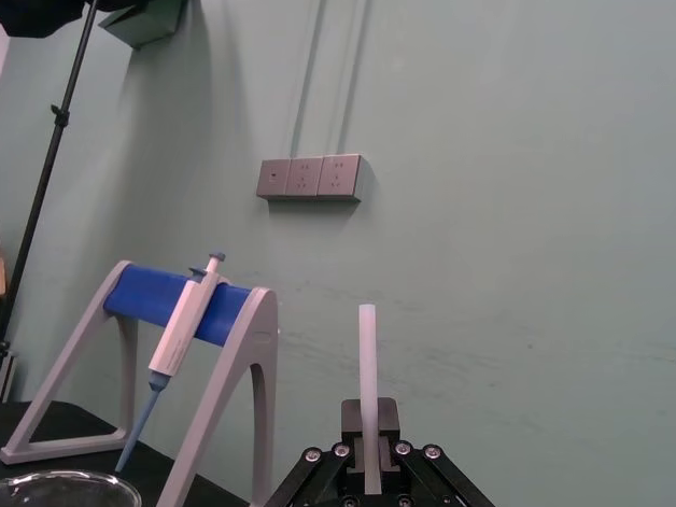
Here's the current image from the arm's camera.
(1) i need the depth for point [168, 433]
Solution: Somewhere near 102.2cm.
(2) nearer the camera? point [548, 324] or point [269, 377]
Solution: Point [269, 377], by the look of it.
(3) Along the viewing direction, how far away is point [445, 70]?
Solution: 81.7cm.
